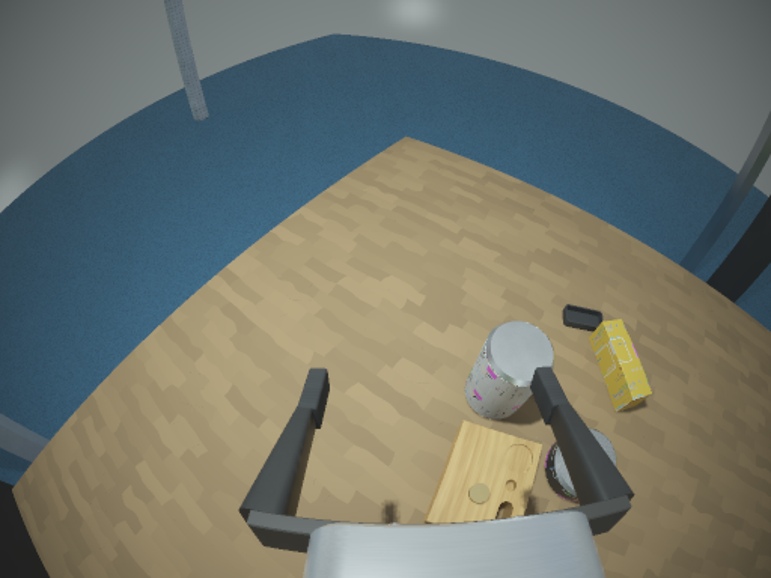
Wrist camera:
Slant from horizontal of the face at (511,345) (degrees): 0°
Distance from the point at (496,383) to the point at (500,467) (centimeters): 10 cm
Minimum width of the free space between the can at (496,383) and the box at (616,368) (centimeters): 13 cm
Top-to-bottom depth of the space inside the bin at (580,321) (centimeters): 1 cm
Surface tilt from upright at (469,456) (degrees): 90°
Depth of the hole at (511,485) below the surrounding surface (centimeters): 1 cm
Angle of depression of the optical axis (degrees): 52°
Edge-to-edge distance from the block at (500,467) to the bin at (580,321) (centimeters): 19 cm
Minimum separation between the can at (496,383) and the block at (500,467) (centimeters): 2 cm
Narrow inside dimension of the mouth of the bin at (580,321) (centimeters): 3 cm
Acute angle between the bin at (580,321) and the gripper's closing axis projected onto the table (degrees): 13°
